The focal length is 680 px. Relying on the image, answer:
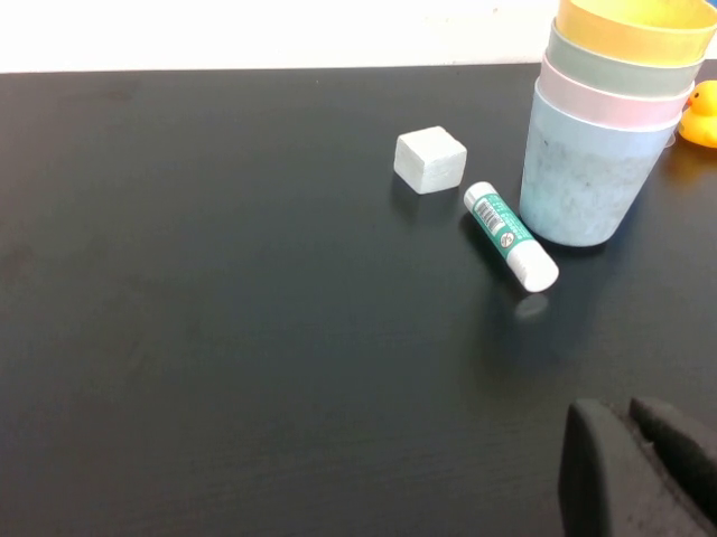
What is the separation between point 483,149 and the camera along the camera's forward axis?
53.2 centimetres

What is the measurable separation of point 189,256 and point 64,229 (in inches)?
3.10

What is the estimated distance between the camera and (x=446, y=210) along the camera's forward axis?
45.8 centimetres

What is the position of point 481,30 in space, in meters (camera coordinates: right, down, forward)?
(0.114, -0.234, 0.653)

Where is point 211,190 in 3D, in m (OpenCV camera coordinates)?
(-0.100, -0.057, 0.454)

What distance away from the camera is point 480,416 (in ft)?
1.053

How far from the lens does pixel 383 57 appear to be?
647 millimetres

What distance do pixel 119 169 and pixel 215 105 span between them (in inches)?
4.67

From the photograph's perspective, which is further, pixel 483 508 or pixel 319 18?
pixel 319 18

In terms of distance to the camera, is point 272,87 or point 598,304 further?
point 272,87

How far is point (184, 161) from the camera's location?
481 mm

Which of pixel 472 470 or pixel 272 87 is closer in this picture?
pixel 472 470

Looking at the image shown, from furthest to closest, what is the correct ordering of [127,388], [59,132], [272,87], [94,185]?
[272,87], [59,132], [94,185], [127,388]

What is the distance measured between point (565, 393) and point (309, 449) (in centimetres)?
13.0

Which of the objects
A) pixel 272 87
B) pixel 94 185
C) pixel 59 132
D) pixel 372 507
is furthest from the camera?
pixel 272 87

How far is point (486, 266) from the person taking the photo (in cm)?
41.3

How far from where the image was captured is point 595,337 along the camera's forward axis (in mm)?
371

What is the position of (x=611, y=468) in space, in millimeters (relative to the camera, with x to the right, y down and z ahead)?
(33, 25, 90)

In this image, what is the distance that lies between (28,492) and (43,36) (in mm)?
425

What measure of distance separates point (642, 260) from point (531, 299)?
91 millimetres

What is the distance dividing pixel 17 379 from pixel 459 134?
0.369 meters

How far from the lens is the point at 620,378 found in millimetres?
348

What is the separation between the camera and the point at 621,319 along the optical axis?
38.4 centimetres
